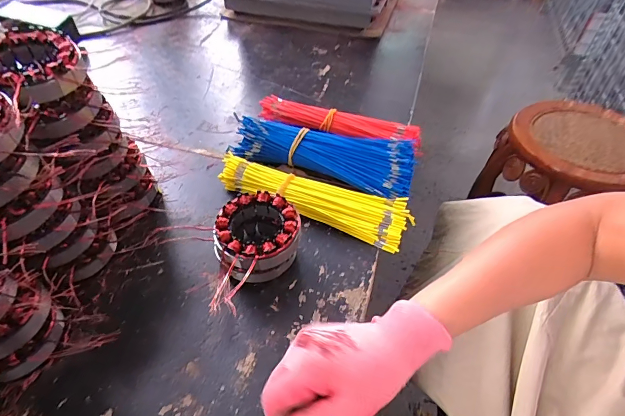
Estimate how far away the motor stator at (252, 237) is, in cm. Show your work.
Edge pixels: (257, 191), (257, 283)
Real size ~ 9.9 cm
Apparent size = 283 - 191 = 92 px
Focal length ~ 380 px
Distance from the camera = focal length * real size / apparent size = 380 * 9.9 / 92 = 40.9 cm
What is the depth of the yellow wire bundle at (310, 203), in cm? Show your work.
Edge pixels: (220, 172), (414, 223)
Real size ~ 25.4 cm
Apparent size = sqrt((414 - 220)**2 + (223 - 172)**2) = 201 px
Distance from the camera = focal length * real size / apparent size = 380 * 25.4 / 201 = 48.0 cm
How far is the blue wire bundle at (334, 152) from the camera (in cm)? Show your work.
Edge pixels: (230, 148), (413, 176)
Real size ~ 25.2 cm
Apparent size = sqrt((413 - 230)**2 + (176 - 148)**2) = 185 px
Distance from the camera = focal length * real size / apparent size = 380 * 25.2 / 185 = 51.8 cm
